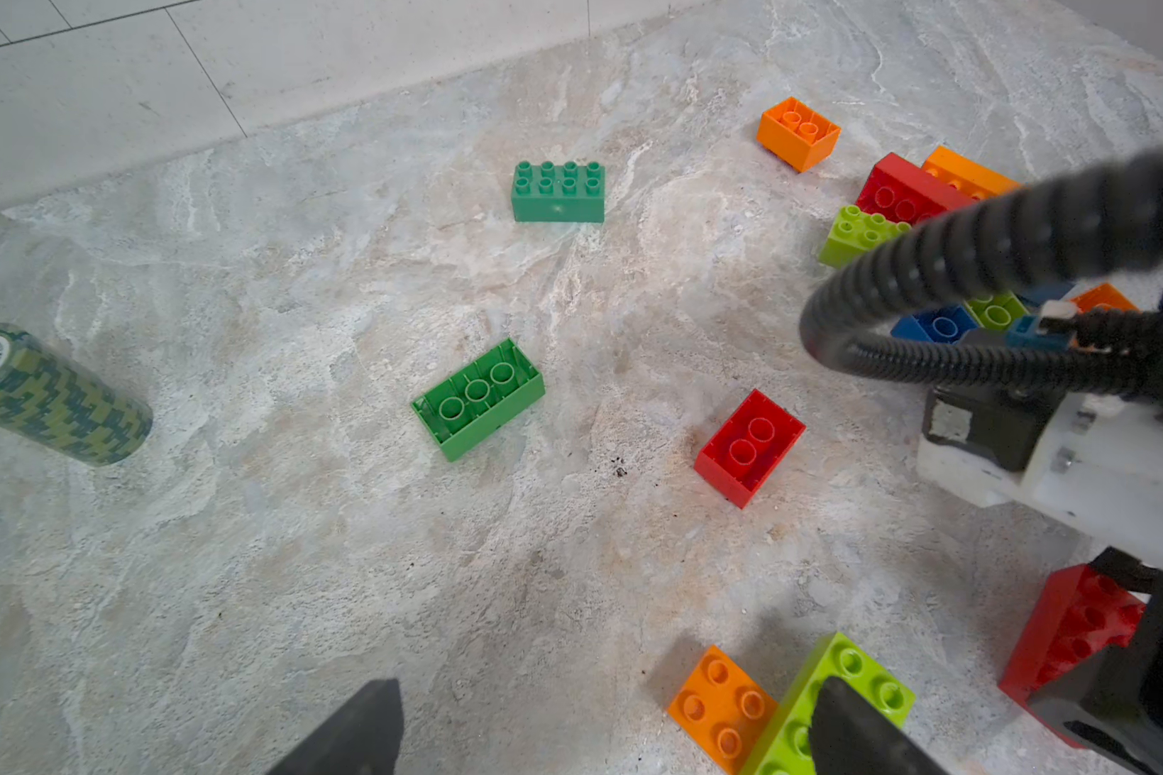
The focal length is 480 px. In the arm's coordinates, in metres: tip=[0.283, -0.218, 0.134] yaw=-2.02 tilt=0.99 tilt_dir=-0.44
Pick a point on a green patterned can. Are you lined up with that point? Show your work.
Green patterned can: pixel (40, 398)
Spot straight below the gripper: (609, 706)
Offset right in the picture ≈ -0.258 m
Offset up in the picture ≈ 0.114 m
Picture right, in the arm's axes = (cos(yaw), sin(yaw)) = (cos(-2.02), sin(-2.02)) = (-0.434, -0.901)
Picture up, in the arm's axes = (-sin(yaw), cos(yaw)) = (0.901, -0.434)
Move = offset right · picture right + offset up · picture up = -0.258 · (-0.434, -0.901) + 0.114 · (0.901, -0.434) = (0.215, 0.183) m
Goal = tip + move = (0.283, -0.218) + (0.215, 0.183) = (0.498, -0.035) m
Distance to move = √(0.215² + 0.183²) = 0.282 m
Lined up (within 0.02 m)? 0.282 ≥ 0.02, so no
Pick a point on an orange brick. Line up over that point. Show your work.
Orange brick: pixel (721, 708)
Spot straight below the gripper: (609, 706)
Offset right in the picture ≈ 0.044 m
Offset up in the picture ≈ -0.001 m
Picture right, in the arm's axes = (cos(yaw), sin(yaw)) = (cos(-2.02), sin(-2.02)) = (-0.434, -0.901)
Picture up, in the arm's axes = (-sin(yaw), cos(yaw)) = (0.901, -0.434)
Move = offset right · picture right + offset up · picture up = 0.044 · (-0.434, -0.901) + (-0.001) · (0.901, -0.434) = (-0.020, -0.039) m
Goal = tip + move = (0.283, -0.218) + (-0.020, -0.039) = (0.263, -0.257) m
Distance to move = √((-0.020)² + (-0.039)²) = 0.044 m
Lined up to begin with (within 0.02 m)? 0.044 ≥ 0.02, so no
